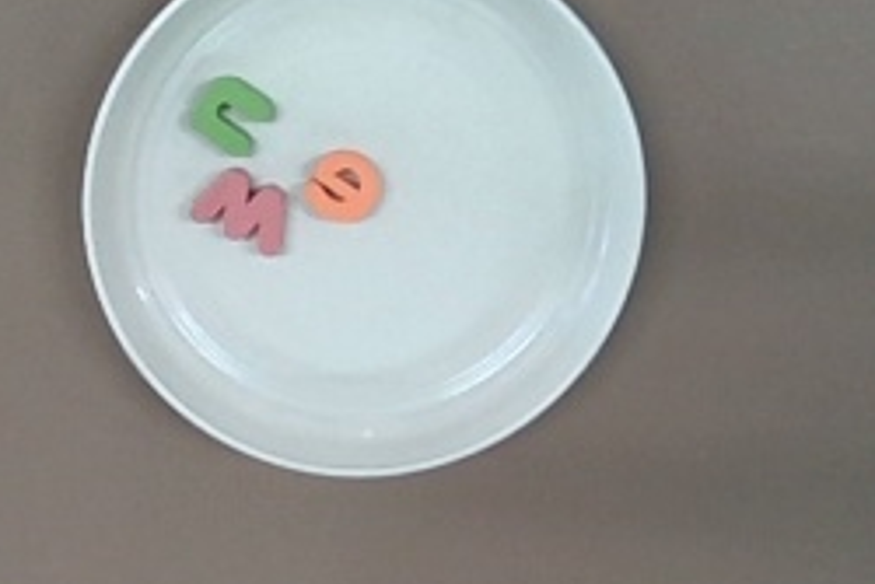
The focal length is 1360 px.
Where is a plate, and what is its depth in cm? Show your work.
Position in the image: (407, 330)
Opposite edges: (85, 201), (642, 201)
Span in the image = 642 - 85 = 557 px
Physical span ~ 19.6 cm
Depth = focal length * physical span / span in the image = 1360 * 19.6 / 557 = 47.9 cm
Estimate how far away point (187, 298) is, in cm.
51.2
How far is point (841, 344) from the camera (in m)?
0.510
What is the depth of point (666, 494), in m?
0.541
